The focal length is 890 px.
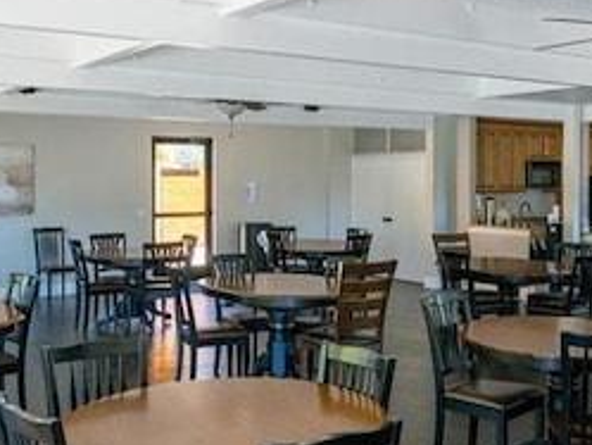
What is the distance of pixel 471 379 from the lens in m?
4.44

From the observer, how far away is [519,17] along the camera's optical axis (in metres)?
5.67

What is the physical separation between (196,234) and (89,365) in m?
9.16

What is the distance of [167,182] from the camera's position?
12406mm

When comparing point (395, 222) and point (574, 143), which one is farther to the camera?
point (395, 222)

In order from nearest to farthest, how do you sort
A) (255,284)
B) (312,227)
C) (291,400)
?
(291,400)
(255,284)
(312,227)

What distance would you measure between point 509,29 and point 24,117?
7.34 meters

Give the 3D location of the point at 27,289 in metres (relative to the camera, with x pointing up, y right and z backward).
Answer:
(-0.40, -1.57, -5.26)

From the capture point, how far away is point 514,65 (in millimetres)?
6145

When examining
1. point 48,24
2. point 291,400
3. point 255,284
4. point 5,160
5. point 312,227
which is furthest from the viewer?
point 312,227

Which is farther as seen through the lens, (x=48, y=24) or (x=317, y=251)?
(x=317, y=251)

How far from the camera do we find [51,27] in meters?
4.50

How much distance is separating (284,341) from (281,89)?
2.65 meters

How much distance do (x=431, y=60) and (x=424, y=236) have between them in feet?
21.6

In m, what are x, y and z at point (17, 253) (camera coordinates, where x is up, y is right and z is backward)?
(-0.40, -3.46, -11.26)

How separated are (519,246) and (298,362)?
537 cm

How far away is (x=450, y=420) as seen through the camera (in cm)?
532

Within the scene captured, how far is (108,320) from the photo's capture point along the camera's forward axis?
928 centimetres

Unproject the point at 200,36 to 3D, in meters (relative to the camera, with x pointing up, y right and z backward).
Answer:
(0.98, -0.50, -4.86)

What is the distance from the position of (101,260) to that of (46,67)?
2.45m

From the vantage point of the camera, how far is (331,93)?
8.04 metres

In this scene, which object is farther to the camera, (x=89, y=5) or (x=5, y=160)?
(x=5, y=160)

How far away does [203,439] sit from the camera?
8.31 feet
